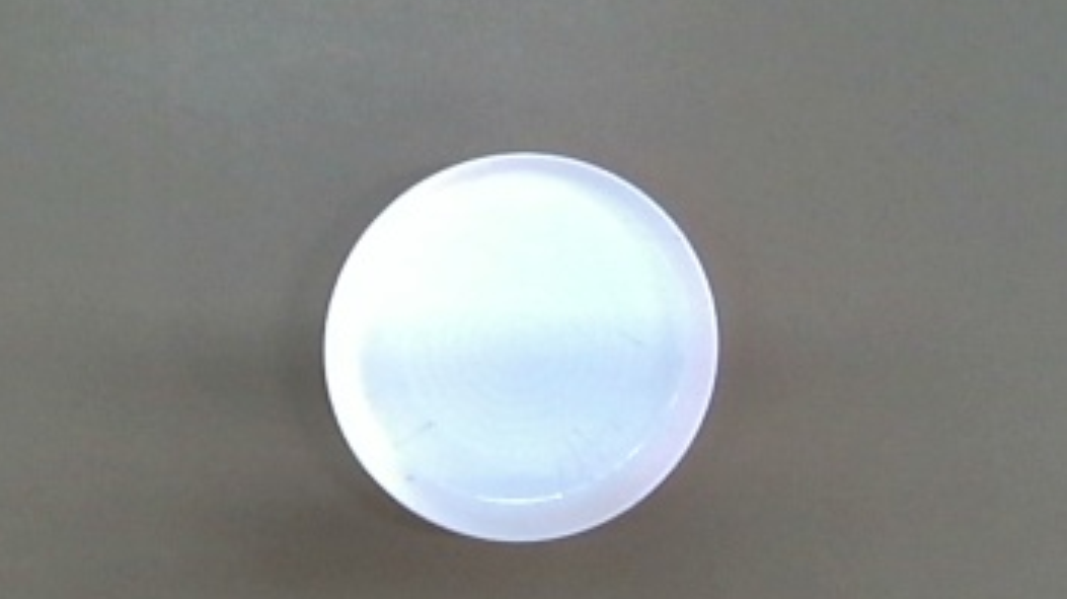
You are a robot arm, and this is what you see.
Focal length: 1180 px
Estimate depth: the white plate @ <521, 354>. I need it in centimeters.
56.9
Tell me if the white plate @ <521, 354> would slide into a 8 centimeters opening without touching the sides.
no
